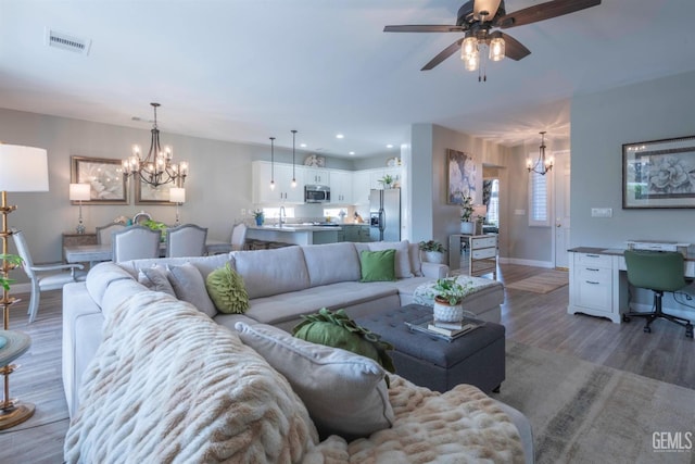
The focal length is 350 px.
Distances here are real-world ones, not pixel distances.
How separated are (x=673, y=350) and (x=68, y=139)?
799cm

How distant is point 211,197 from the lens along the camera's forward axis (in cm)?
691

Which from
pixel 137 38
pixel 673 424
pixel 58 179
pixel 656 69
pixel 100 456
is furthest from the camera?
pixel 58 179

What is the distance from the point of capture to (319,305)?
2.85m

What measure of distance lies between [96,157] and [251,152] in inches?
109

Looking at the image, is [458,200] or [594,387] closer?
[594,387]

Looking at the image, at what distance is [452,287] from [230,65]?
301 cm

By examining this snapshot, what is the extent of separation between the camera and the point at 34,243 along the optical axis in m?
5.21

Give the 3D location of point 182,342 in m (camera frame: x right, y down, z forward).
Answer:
(-0.45, 0.30, 0.95)

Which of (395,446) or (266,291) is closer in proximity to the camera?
(395,446)

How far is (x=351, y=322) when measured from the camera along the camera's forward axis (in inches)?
52.3

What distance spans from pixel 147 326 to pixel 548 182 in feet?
26.3

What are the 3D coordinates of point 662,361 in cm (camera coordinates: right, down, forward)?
(257, 105, 284)

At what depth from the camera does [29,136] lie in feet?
16.8

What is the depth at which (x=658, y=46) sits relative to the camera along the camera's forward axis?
10.3 feet

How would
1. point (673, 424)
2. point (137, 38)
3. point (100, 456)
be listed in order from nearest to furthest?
point (100, 456) → point (673, 424) → point (137, 38)

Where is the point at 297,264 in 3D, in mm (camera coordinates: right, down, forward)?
(-500, 323, 3447)

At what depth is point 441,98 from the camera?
14.7 feet

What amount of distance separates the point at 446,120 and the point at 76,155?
588cm

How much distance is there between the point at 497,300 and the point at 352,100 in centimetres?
300

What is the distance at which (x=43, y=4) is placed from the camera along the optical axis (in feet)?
8.20

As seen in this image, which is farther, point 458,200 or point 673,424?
point 458,200

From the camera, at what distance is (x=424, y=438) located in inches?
36.7
